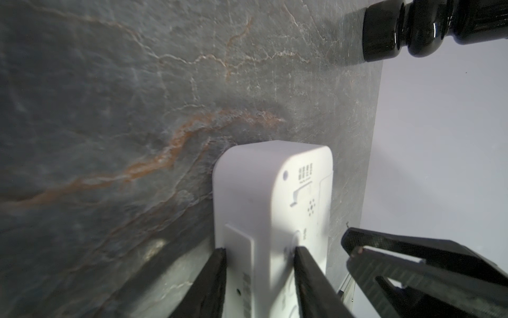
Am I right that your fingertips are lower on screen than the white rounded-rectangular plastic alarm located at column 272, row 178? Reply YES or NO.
YES
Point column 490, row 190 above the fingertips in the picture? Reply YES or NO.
YES
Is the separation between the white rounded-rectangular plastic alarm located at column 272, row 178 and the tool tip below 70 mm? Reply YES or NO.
YES
